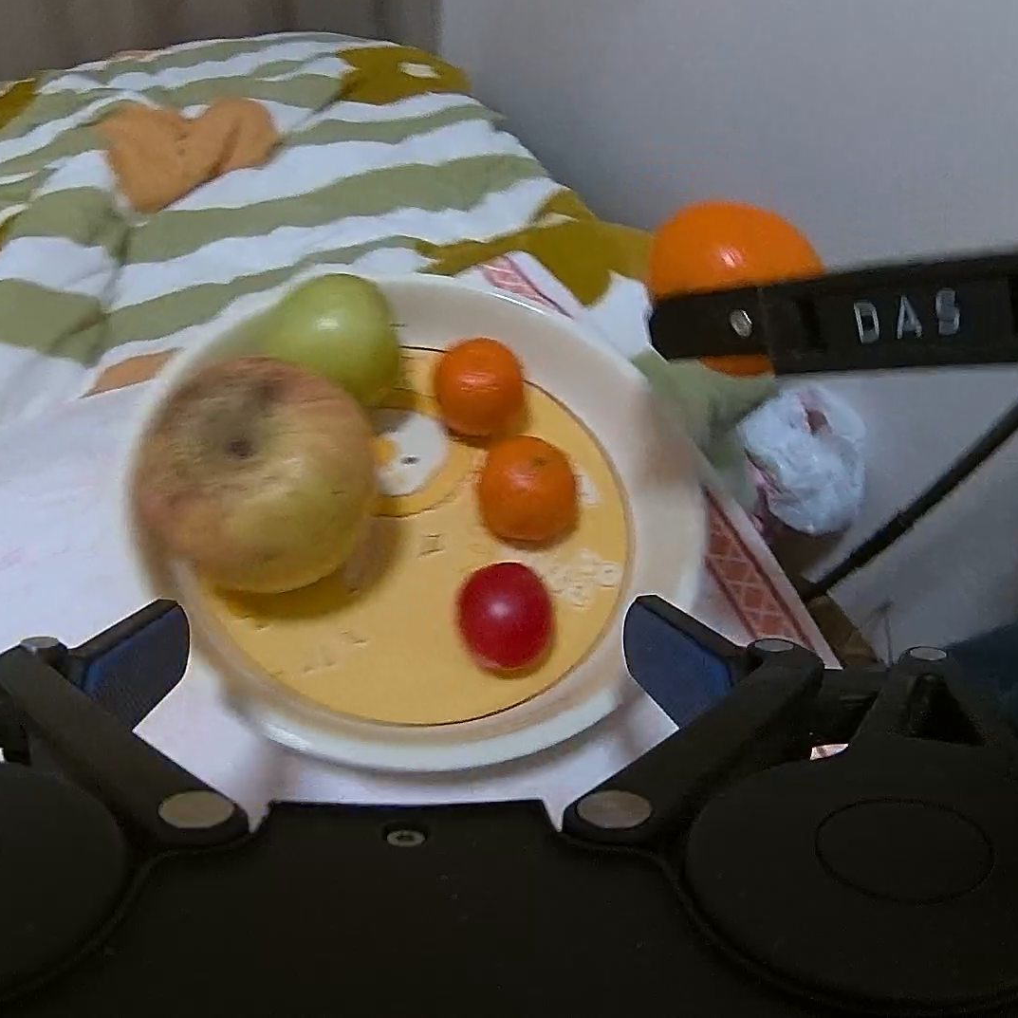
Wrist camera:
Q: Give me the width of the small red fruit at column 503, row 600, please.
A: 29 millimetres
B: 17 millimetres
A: A
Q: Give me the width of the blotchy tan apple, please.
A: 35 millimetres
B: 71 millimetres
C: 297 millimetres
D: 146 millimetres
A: B
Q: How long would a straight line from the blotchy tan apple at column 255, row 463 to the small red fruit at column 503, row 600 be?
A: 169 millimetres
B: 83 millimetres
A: B
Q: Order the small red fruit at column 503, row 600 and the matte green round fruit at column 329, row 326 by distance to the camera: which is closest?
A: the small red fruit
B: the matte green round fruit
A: A
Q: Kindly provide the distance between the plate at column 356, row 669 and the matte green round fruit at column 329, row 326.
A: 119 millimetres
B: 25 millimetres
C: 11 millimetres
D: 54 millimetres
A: A
